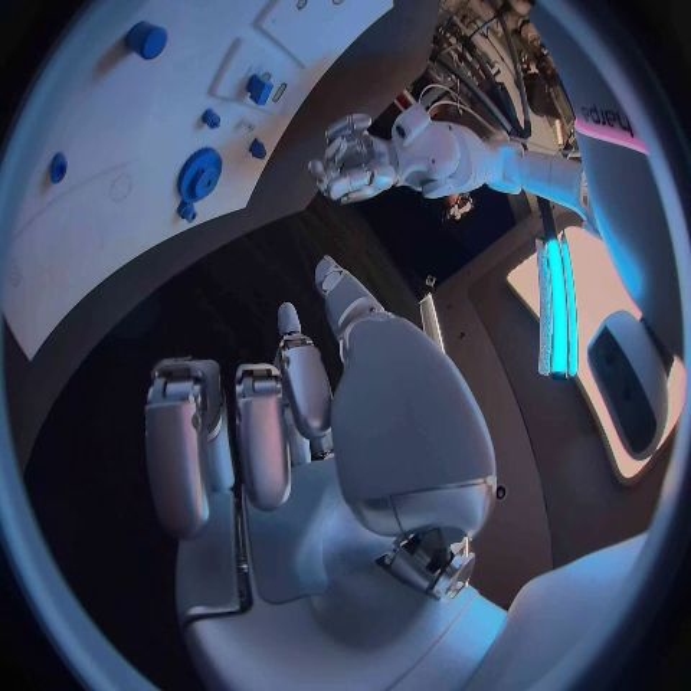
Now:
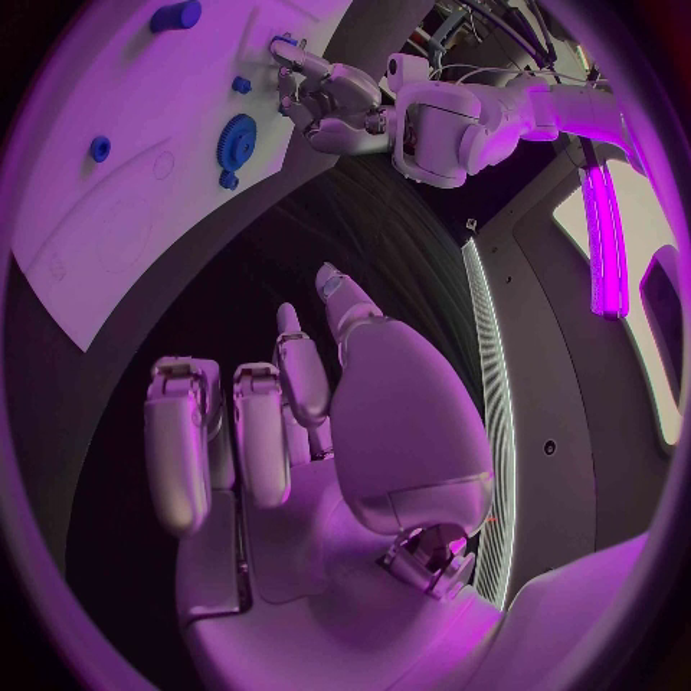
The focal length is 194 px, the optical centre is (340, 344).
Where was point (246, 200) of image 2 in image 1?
[203, 233]
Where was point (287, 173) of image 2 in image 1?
[251, 211]
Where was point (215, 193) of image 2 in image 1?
[171, 222]
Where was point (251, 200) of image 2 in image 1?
[210, 233]
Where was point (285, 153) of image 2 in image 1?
[251, 191]
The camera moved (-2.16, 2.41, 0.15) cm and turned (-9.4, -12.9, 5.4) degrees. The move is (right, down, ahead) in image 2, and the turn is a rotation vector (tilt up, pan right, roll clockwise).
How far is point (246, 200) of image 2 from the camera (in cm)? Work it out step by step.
Match in image 1: (203, 233)
Lens distortion: too large to triangulate
Depth by eye ~ 29.5 cm
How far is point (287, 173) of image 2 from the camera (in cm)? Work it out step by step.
Match in image 1: (251, 211)
Lens distortion: too large to triangulate
Depth by eye ~ 36.4 cm
